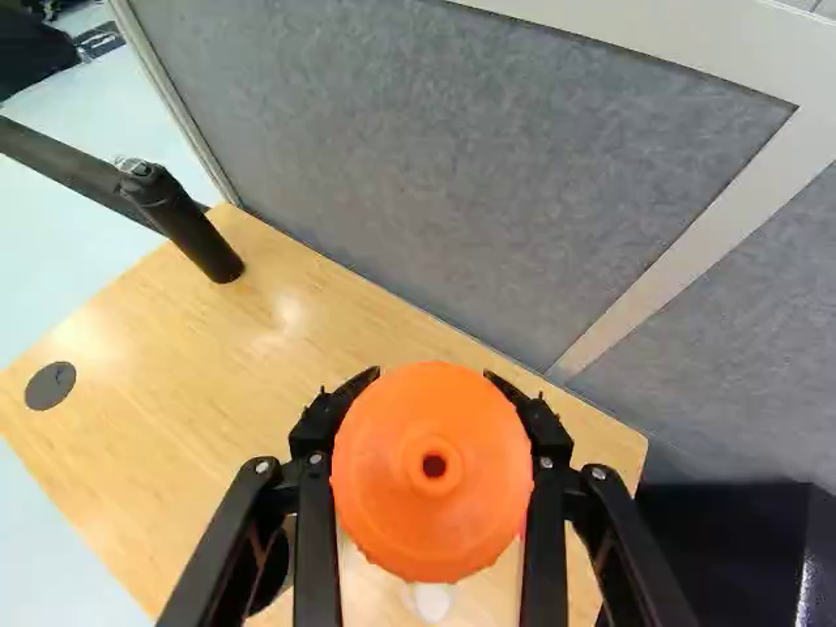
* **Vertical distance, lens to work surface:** 55.4 cm.
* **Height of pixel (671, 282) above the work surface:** 29.0 cm.
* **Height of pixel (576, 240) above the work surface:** 28.9 cm.
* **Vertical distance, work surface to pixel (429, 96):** 38.1 cm.
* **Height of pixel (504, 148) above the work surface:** 35.8 cm.
